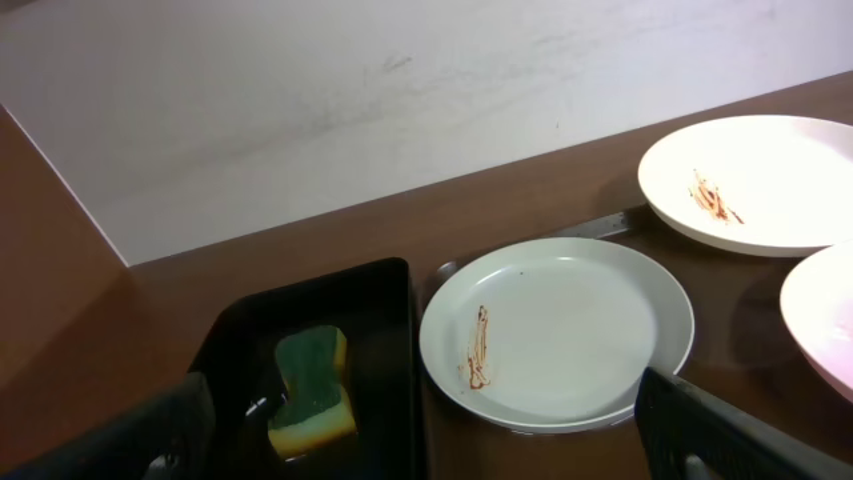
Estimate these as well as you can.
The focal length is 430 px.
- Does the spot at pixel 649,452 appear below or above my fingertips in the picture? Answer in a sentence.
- In the picture, the spot at pixel 649,452 is below the fingertips.
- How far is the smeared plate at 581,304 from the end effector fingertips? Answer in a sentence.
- The gap between the jaw tips and the smeared plate at 581,304 is about 0.266 metres.
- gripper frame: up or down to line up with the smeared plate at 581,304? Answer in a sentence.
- In the gripper frame, pointing straight at the smeared plate at 581,304 requires the gripper to move down.
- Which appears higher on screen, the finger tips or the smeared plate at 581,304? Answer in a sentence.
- In the image, the smeared plate at 581,304 appears higher than the finger tips.
